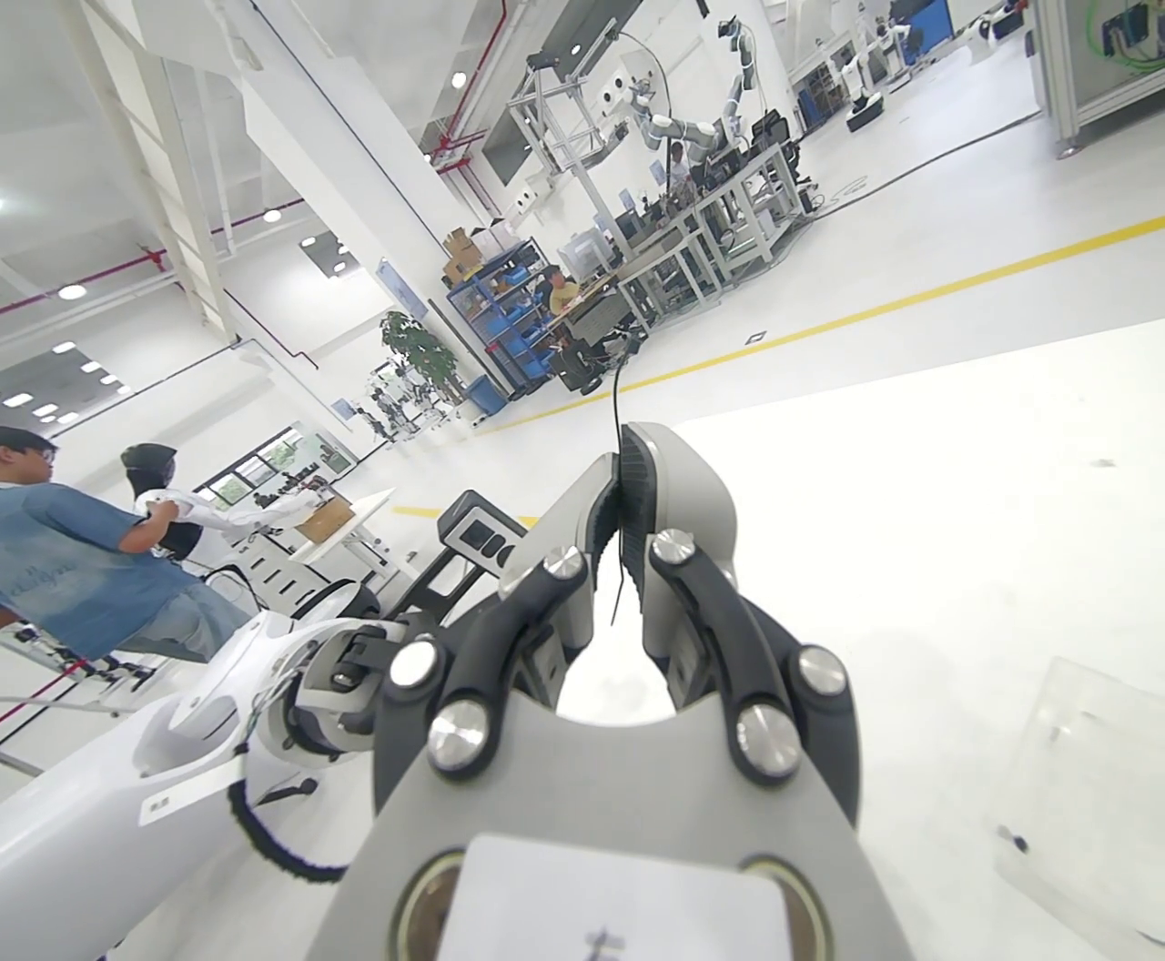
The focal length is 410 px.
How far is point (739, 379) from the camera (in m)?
2.344
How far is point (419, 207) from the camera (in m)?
4.545
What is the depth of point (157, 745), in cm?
24.4
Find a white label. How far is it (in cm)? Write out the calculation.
Location: (528, 899)
Edge pixels: (454, 897), (782, 897)
Size in pixels = 782 − 454 = 328 px
True size ≈ 3.6 cm
Distance from the camera = focal length × true size ÷ size in pixels = 410 × 3.6 ÷ 328 = 4.5 cm
